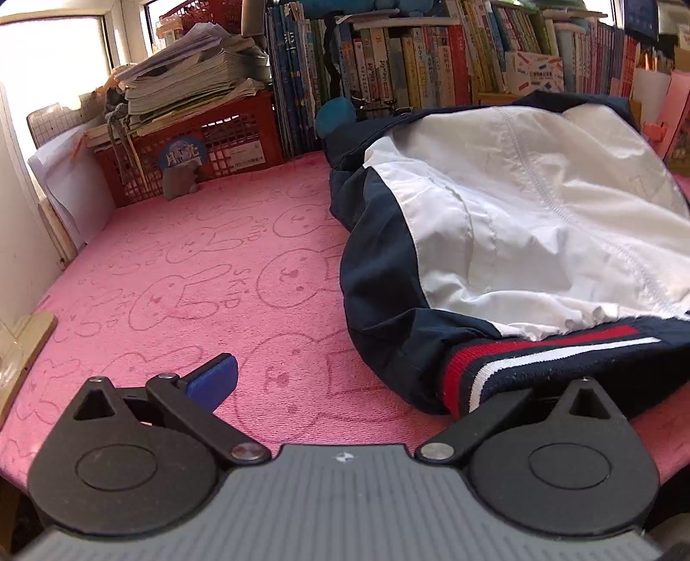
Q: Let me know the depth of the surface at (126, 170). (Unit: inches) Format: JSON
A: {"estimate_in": 19.0}
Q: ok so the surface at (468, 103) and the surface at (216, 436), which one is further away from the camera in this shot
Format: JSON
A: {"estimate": "surface at (468, 103)"}
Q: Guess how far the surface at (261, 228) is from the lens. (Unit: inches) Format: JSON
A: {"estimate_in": 13.4}
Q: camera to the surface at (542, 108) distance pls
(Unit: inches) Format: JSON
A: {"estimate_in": 12.5}
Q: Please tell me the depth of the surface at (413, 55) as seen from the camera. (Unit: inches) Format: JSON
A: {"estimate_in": 19.0}
